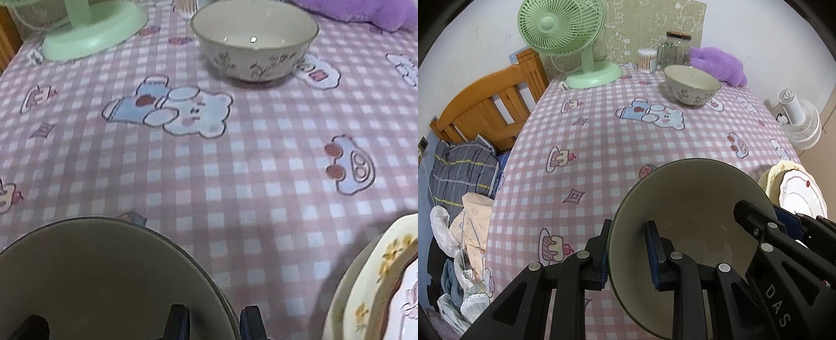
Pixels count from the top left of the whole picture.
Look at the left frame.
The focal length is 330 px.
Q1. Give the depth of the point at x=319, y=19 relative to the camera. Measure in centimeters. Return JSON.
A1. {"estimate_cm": 45.4}

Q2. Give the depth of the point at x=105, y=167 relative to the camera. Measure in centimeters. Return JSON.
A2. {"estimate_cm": 28.9}

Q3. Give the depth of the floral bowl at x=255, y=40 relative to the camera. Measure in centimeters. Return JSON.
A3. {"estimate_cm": 35.2}

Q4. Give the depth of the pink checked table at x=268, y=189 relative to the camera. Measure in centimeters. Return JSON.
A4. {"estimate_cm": 26.1}

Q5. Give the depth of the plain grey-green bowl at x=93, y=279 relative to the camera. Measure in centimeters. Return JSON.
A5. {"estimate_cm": 13.6}

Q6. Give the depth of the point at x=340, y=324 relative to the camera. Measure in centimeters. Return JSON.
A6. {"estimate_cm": 15.8}

